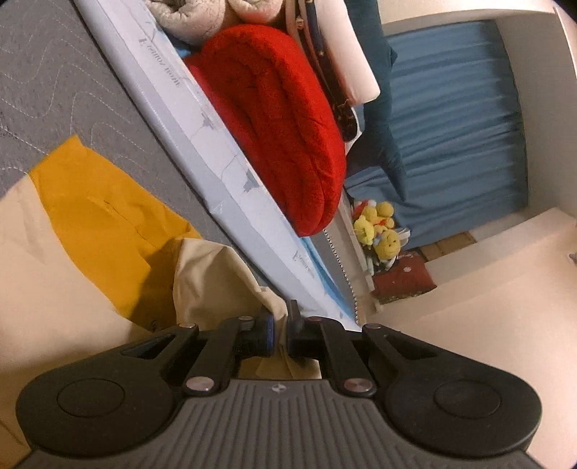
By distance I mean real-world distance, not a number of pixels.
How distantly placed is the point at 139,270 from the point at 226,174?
27.2 cm

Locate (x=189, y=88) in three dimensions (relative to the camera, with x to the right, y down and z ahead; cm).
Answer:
(-16.2, -26.4, 39.6)

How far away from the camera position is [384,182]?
182.0cm

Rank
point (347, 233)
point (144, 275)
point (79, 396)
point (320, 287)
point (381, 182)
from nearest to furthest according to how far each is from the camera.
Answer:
point (79, 396)
point (144, 275)
point (320, 287)
point (347, 233)
point (381, 182)

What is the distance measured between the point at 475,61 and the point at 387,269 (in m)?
1.68

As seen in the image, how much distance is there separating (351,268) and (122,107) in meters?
1.33

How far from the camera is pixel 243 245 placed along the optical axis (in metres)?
0.47

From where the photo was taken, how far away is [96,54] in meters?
0.23

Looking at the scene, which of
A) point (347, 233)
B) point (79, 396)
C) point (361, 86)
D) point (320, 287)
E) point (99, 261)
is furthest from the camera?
point (347, 233)

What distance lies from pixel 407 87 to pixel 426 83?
15.2 cm

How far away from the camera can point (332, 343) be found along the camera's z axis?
8.4 cm

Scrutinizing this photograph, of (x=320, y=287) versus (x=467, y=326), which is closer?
(x=320, y=287)

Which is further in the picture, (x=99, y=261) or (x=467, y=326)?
(x=467, y=326)

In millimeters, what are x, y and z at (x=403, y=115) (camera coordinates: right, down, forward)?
(825, -850, 1564)

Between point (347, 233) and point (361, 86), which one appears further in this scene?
point (347, 233)

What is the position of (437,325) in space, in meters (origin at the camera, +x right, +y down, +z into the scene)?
(0.987, 0.548, 1.454)

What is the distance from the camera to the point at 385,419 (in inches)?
1.86

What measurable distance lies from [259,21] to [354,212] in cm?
122.3

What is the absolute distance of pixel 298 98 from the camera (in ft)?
1.59

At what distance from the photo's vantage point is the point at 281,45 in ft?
1.38

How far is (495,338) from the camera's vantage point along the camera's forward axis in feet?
3.83

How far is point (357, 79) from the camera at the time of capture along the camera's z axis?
549 millimetres

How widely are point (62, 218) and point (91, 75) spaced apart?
0.20 metres
